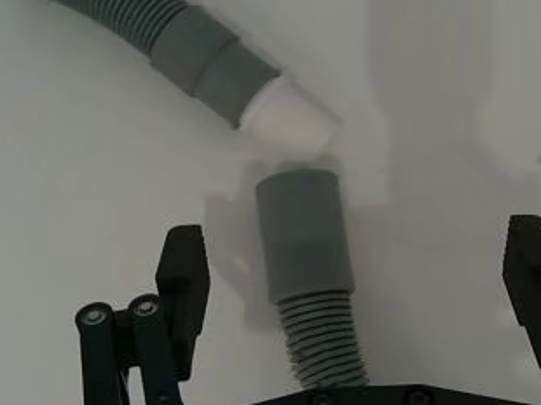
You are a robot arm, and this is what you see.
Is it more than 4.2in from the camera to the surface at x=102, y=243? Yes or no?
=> Yes
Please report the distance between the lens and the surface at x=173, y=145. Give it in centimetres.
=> Approximately 23.9cm
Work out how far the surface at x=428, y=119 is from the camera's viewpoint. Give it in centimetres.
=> Approximately 24.1cm
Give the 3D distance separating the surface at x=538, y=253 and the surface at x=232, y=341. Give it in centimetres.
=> Approximately 10.5cm
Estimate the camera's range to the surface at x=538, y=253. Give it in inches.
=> Approximately 6.2in
